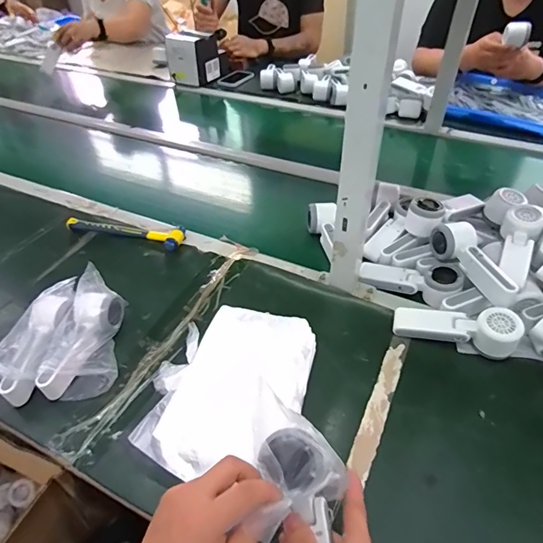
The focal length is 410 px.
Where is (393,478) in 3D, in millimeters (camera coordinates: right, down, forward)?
(142, 243, 482)

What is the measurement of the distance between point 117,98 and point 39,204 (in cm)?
90.8

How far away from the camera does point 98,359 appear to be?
0.595 m

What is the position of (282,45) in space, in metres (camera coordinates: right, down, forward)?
(0.043, -0.904, 1.642)

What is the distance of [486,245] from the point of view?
27.68 inches

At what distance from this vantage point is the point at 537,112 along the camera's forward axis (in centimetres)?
114.5

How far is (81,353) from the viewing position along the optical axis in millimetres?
571

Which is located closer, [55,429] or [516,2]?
[55,429]

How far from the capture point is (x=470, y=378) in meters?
0.573

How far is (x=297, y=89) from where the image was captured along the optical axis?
52.74 inches

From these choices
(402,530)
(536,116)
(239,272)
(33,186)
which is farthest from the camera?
(536,116)

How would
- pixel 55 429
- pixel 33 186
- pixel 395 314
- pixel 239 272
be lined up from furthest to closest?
1. pixel 33 186
2. pixel 239 272
3. pixel 395 314
4. pixel 55 429

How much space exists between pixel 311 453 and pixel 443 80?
40.68 inches

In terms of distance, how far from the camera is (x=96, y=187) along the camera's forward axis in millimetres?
2269

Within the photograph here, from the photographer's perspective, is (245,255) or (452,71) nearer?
(245,255)

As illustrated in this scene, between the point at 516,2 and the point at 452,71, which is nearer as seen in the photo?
the point at 452,71

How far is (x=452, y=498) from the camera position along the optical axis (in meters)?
0.463

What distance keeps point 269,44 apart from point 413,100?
0.674 metres

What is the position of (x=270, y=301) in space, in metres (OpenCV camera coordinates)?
(-0.002, 0.050, 0.673)

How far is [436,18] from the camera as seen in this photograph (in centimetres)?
146.8

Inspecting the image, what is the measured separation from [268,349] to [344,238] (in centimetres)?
20.1

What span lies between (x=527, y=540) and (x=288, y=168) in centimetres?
85.0

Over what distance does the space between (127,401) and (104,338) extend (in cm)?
11.2
